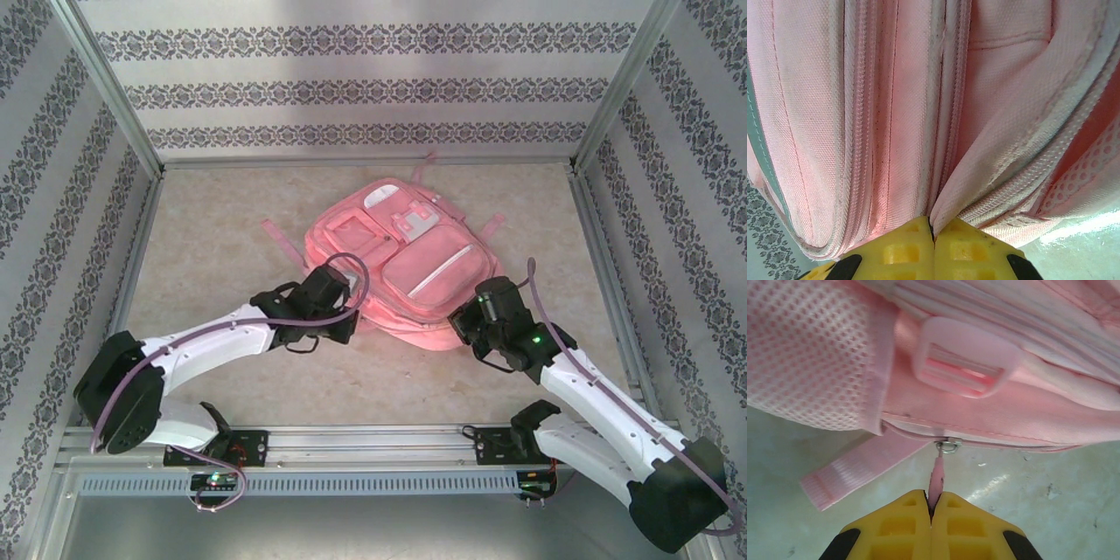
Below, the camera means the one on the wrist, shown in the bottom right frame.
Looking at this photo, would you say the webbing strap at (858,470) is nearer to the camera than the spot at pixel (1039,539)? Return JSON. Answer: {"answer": true}
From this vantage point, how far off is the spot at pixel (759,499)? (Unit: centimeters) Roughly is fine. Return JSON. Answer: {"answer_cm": 15}
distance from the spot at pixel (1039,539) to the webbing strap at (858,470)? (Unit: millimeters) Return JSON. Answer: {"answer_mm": 172}
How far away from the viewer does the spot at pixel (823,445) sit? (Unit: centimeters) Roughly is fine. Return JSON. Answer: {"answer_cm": 16}
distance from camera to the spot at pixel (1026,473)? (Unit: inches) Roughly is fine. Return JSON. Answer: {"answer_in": 8}
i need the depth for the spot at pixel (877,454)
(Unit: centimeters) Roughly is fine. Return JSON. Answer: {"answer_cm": 17}
